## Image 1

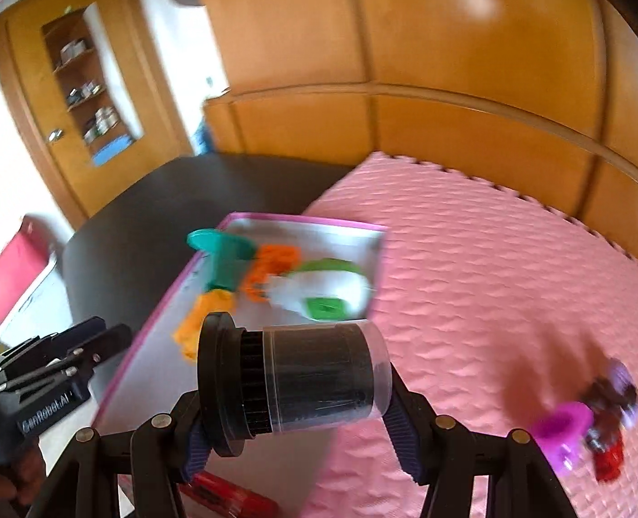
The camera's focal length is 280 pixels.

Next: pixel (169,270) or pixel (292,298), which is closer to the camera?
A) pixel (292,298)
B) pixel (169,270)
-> A
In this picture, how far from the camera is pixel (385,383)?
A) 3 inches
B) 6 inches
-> A
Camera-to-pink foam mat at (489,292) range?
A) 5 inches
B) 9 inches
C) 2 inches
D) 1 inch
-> B
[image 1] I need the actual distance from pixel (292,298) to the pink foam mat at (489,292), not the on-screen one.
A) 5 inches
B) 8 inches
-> B
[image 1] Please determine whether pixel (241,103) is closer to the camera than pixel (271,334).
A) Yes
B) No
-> B
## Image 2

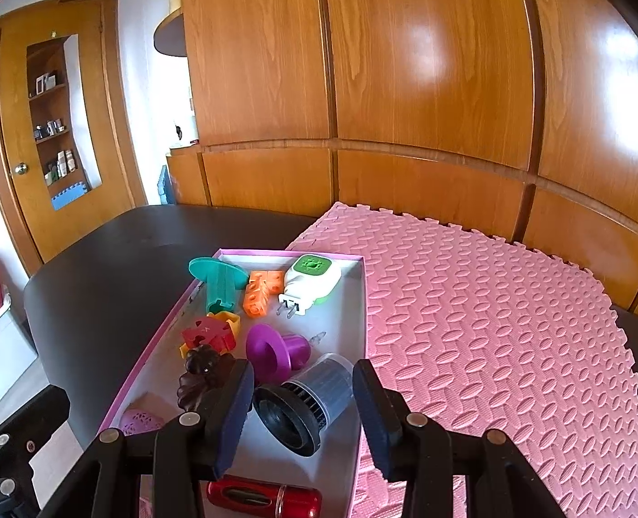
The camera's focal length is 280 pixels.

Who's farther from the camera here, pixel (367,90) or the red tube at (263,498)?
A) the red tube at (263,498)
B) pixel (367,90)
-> B
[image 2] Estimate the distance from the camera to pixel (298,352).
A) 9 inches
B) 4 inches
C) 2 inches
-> A
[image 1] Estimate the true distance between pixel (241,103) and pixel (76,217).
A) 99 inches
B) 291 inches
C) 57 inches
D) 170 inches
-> C
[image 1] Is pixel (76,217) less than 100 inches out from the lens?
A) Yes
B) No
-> A
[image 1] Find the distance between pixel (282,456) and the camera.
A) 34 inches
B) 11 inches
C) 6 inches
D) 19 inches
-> C
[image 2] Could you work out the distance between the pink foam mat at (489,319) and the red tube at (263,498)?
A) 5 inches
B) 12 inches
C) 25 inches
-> B
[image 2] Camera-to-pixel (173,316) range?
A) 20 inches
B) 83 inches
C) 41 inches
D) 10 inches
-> D
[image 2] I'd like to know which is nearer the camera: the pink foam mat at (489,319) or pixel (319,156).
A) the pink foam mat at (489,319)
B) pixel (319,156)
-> A
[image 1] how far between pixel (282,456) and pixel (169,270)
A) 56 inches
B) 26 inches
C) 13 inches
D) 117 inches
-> C
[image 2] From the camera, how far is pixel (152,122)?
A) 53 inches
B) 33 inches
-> A
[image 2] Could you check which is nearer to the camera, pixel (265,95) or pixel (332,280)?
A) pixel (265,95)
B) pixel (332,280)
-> B
